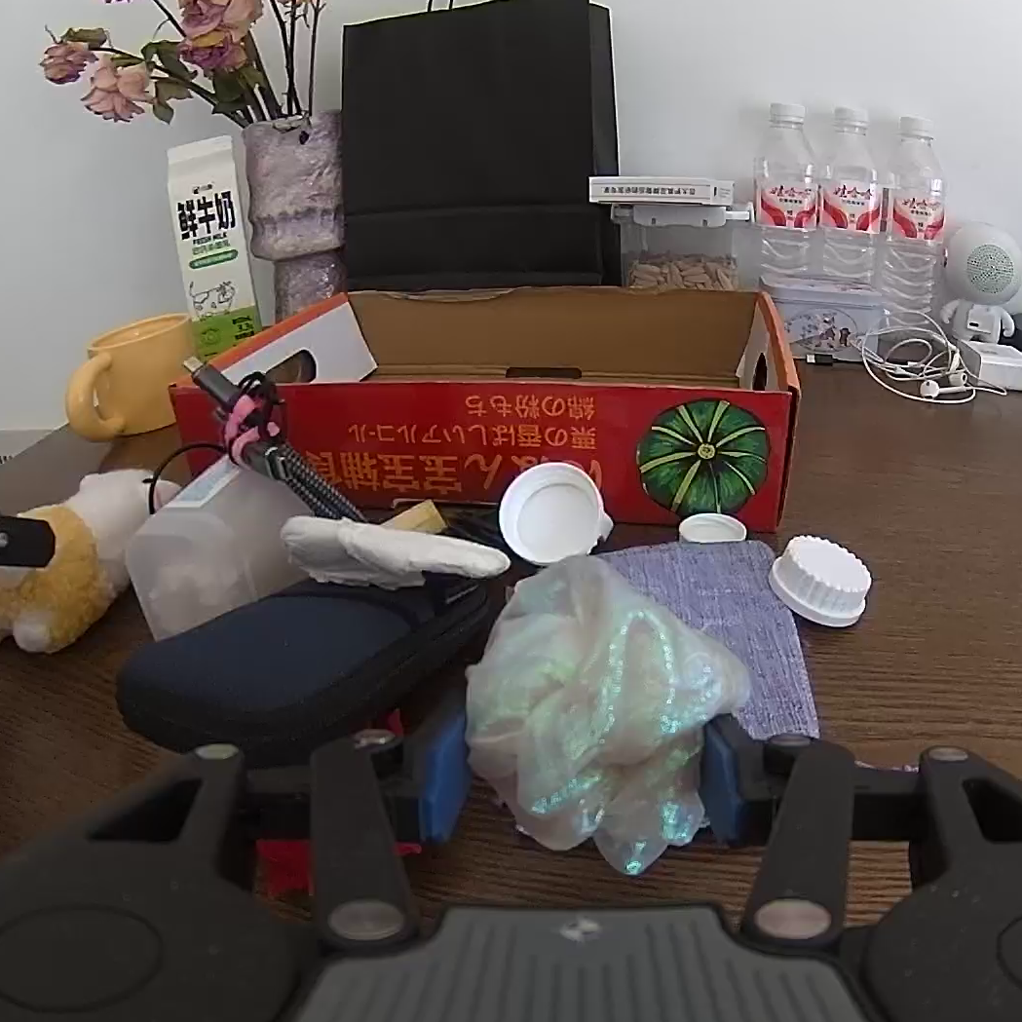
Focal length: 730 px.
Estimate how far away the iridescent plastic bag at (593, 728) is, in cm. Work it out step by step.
Real size ≈ 4.8 cm
Opposite edges: (523, 830), (673, 616)
Size in pixels = √((673 − 523)² + (830 − 616)²) = 261 px
Depth = focal length × real size ÷ size in pixels = 730 × 4.8 ÷ 261 = 13.4 cm
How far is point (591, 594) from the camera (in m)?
0.137
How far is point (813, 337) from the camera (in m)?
0.580
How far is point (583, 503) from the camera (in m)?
0.287
